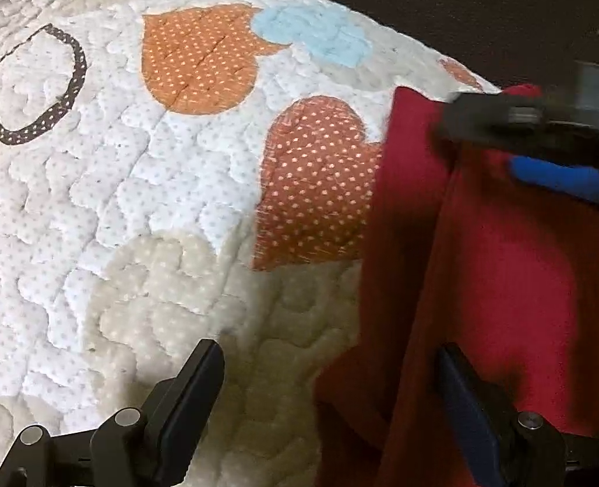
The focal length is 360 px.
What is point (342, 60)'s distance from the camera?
0.21 metres

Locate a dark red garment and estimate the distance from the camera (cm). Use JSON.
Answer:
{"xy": [495, 300], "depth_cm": 12.9}

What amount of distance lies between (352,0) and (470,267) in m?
0.26

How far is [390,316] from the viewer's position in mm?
130

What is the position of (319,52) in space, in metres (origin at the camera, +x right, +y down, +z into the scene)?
(0.010, -0.120, 0.204)

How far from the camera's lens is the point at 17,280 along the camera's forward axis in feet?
0.39

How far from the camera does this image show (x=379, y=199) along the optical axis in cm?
14.8

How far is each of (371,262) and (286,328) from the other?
0.139 feet

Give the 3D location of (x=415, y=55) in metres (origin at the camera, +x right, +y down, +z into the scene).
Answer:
(0.084, -0.144, 0.235)

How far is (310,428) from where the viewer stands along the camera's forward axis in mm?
126

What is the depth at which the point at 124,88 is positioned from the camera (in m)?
0.16

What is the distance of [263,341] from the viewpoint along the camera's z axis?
135 millimetres

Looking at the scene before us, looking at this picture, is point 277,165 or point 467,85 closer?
point 277,165

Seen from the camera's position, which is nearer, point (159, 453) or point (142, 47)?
point (159, 453)

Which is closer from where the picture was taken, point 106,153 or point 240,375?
point 240,375

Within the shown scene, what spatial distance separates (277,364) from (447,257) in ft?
0.26

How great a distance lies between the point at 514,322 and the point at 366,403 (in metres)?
0.07

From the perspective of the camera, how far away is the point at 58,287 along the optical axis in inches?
4.81
